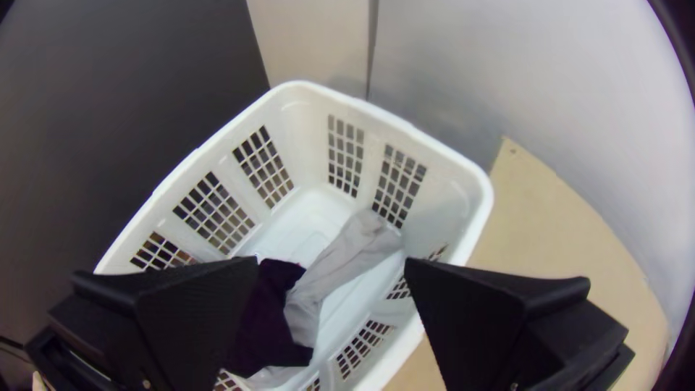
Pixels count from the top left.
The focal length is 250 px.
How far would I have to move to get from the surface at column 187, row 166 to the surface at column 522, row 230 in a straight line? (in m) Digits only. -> 0.511
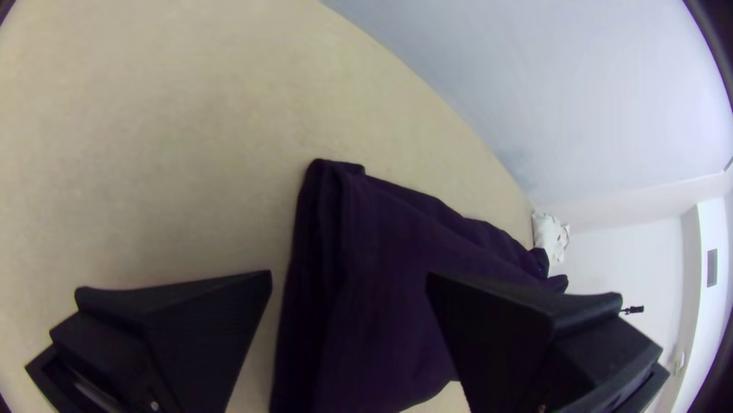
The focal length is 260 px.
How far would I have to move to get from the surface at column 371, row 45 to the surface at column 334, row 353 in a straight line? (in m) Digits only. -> 0.245
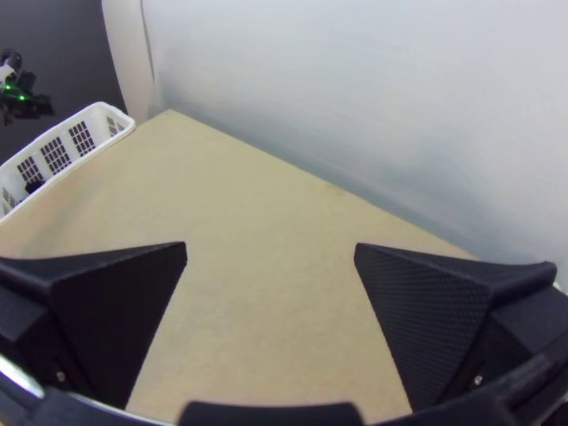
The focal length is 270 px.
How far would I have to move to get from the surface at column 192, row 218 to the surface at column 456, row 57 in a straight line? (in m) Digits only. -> 0.563
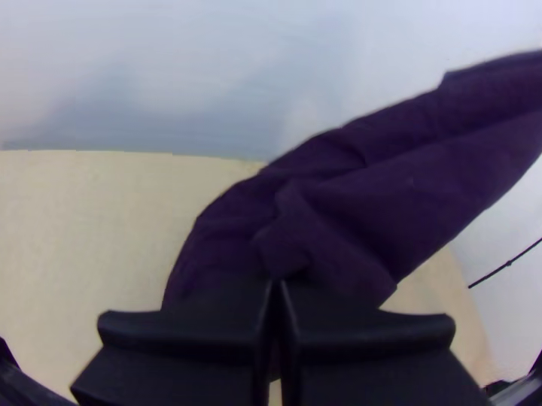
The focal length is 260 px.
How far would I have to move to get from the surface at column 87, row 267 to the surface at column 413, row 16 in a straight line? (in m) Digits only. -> 0.791
